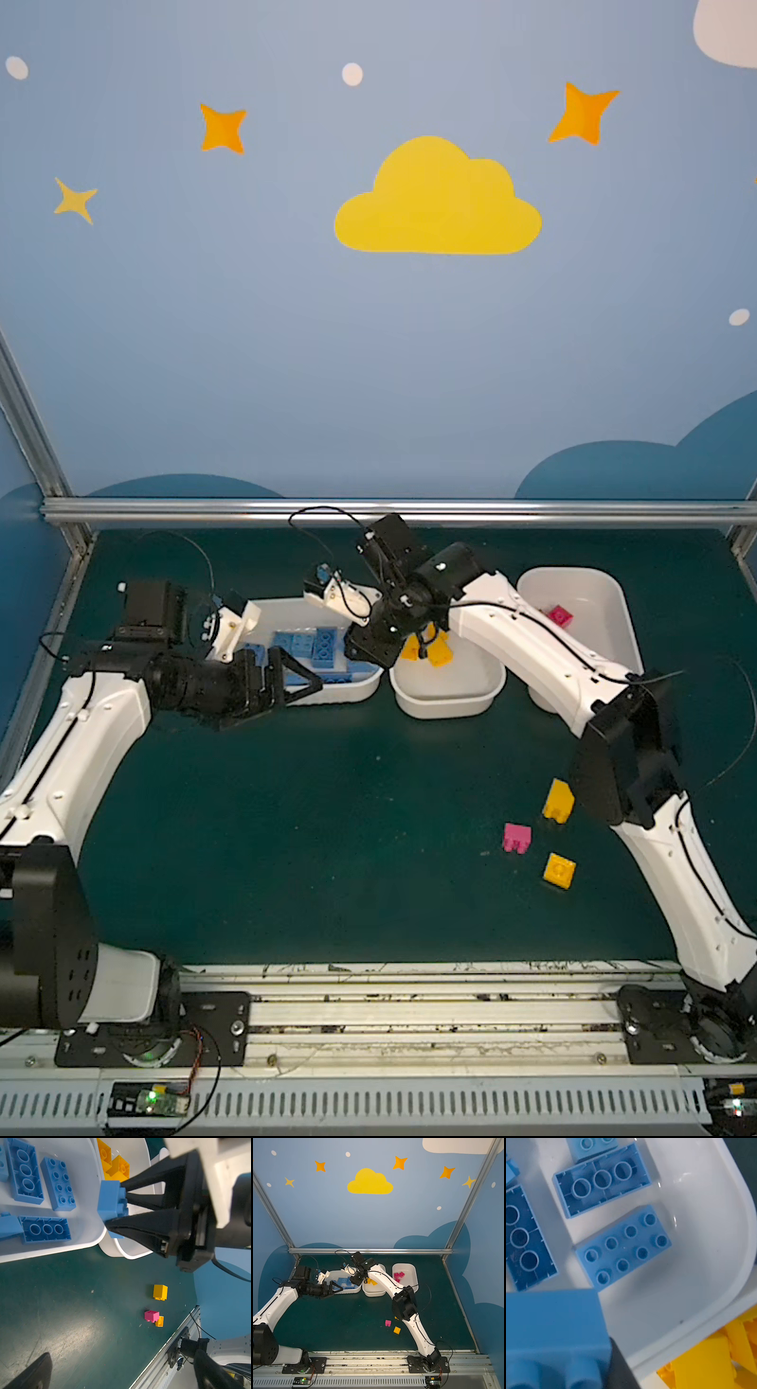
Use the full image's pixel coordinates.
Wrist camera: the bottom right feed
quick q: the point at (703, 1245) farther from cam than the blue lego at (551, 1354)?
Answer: yes
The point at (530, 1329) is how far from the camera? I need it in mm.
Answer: Roughly 76 mm.
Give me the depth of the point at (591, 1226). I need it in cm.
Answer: 21 cm.
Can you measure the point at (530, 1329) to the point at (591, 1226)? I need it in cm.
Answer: Straight line: 15 cm.
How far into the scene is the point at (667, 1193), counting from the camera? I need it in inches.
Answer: The depth is 9 in.
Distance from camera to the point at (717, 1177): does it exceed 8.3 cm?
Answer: yes
